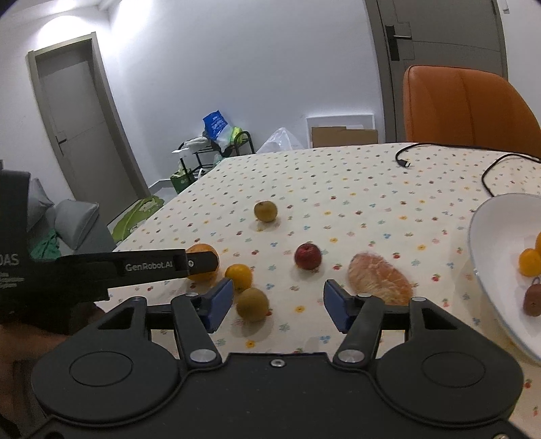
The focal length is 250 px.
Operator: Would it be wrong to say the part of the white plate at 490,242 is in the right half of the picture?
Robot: No
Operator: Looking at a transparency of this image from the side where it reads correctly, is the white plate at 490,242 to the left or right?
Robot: Right
